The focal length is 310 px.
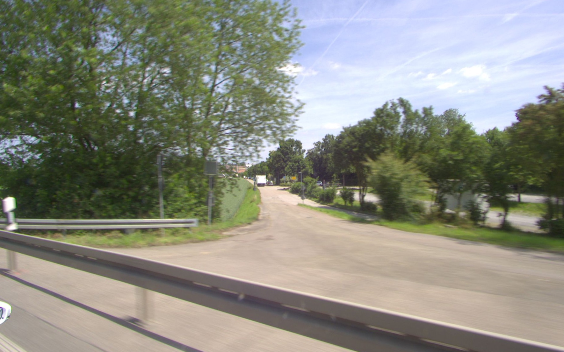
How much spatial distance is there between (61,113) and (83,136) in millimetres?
3180

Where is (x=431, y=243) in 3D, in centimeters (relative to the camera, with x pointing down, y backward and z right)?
(228, -1079, 523)

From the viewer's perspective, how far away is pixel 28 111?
367 inches

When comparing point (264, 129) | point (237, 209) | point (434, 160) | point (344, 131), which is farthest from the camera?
point (237, 209)

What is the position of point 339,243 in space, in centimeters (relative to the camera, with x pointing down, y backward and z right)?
(220, -1052, 195)

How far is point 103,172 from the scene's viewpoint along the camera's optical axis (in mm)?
13595

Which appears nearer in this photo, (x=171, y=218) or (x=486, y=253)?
(x=486, y=253)

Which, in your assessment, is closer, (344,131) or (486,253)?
(486,253)

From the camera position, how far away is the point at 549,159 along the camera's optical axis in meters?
18.6

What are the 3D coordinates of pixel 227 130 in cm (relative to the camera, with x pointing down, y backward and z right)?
(-257, -1841, -318)

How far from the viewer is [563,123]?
1789cm

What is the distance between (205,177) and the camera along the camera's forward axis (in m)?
16.1

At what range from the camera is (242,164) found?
2197cm

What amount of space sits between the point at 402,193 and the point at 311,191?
36.1m

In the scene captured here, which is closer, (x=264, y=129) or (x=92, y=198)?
(x=92, y=198)

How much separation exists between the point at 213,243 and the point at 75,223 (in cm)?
458

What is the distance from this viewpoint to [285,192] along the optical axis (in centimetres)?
6952

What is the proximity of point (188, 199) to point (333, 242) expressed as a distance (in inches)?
291

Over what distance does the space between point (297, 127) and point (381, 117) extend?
46.7 feet

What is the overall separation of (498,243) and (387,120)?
18.8m

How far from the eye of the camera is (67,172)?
40.9ft

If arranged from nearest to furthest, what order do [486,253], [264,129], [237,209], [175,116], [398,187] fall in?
[486,253], [175,116], [398,187], [264,129], [237,209]

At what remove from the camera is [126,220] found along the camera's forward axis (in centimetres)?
1104
